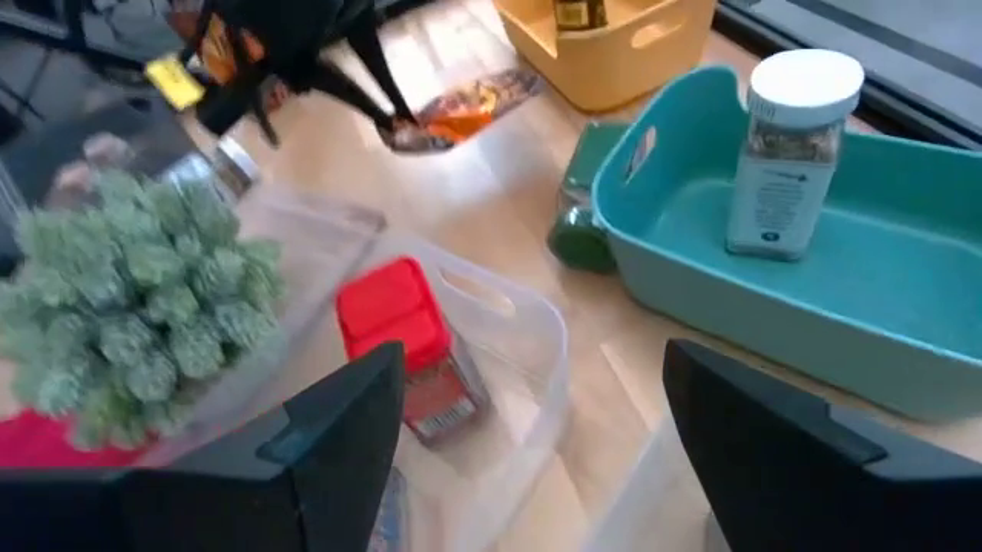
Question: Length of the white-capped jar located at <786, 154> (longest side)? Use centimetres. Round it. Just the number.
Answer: 11

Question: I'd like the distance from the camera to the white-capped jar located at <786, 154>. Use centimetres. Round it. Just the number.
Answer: 24

